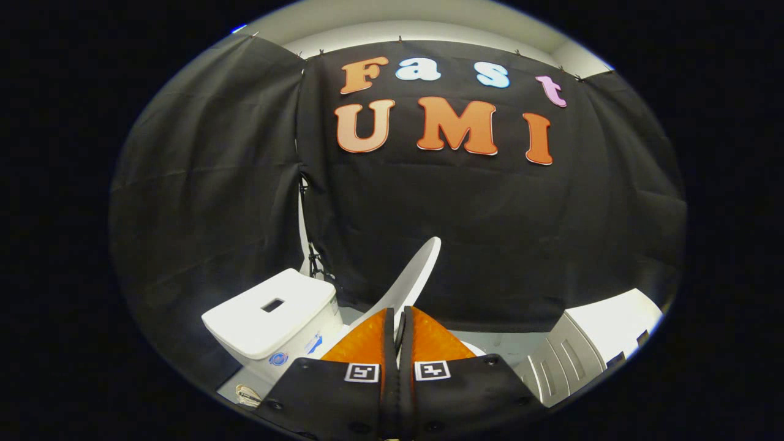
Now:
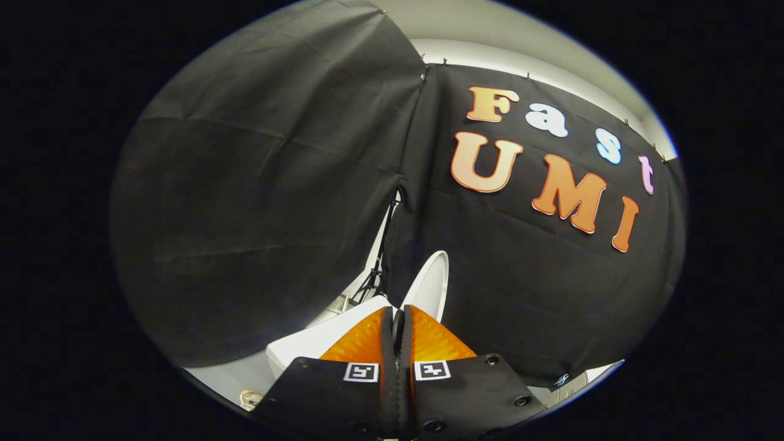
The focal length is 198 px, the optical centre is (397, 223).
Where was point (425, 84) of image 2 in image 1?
[305, 77]
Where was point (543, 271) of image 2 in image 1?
[458, 207]
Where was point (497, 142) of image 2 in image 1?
[370, 104]
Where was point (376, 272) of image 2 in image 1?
[313, 256]
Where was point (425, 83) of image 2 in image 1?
[305, 76]
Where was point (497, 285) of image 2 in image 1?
[417, 233]
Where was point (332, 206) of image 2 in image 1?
[246, 209]
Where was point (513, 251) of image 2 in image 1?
[417, 196]
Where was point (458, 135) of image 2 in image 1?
[337, 110]
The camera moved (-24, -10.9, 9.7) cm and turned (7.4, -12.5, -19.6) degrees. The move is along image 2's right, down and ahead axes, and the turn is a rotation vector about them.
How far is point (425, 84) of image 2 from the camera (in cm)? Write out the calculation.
Same point in image 1: (305, 77)
Lens distortion: too large to triangulate
Depth by eye ≈ 100.6 cm
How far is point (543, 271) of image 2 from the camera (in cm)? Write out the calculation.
Same point in image 1: (458, 207)
Lens distortion: too large to triangulate
Depth by eye ≈ 75.1 cm
